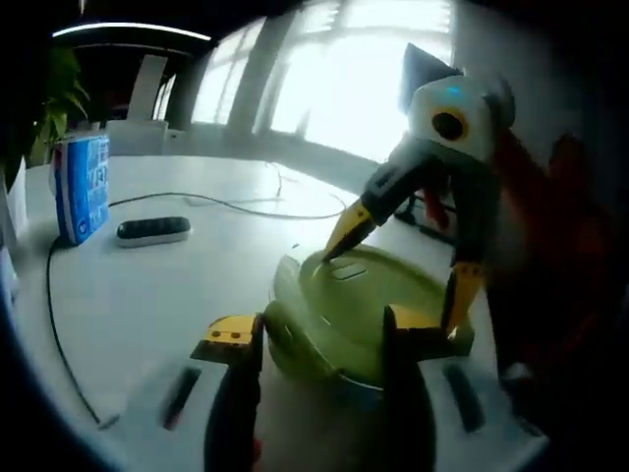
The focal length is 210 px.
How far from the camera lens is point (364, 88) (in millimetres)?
1324

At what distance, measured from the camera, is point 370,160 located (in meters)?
1.410

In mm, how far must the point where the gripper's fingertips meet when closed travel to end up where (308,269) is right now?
36

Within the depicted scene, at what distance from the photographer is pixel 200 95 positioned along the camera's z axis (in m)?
2.922

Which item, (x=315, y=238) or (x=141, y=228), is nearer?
(x=141, y=228)

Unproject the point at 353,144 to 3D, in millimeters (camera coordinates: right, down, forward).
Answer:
(253, -640, 1472)

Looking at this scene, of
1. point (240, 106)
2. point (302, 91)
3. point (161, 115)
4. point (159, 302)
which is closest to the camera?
point (159, 302)

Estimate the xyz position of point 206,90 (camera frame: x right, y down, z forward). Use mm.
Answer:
(-2062, -2507, 2751)

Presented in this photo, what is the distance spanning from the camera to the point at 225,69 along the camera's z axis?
7.810ft

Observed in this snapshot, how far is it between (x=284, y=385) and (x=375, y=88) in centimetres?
170.2

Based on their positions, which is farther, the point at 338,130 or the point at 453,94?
the point at 338,130

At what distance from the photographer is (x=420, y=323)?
0.087 metres

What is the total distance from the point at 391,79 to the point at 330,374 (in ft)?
5.530

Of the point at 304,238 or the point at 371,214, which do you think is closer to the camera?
the point at 371,214

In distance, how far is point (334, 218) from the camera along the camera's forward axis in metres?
0.541

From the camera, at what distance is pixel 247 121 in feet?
7.000

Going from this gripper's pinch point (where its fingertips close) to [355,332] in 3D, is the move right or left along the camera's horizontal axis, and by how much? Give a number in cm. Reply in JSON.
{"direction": "right", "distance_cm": 2.3}

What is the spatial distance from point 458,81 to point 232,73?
3.424 m

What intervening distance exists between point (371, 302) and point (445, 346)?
82mm

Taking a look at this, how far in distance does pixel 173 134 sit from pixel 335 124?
236.5 centimetres

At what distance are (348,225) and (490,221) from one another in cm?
11.5

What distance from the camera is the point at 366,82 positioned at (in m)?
1.298

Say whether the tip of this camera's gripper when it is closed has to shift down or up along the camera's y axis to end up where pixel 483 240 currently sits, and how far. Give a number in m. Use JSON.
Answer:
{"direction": "up", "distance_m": 0.042}

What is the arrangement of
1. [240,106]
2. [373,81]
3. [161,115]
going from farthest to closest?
[161,115]
[240,106]
[373,81]

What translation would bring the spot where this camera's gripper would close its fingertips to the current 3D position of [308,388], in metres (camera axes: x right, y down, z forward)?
(-0.007, 0.073, 0.000)

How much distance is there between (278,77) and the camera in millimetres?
1798

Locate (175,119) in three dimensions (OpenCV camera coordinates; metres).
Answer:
(-3.473, -2.618, 3.573)
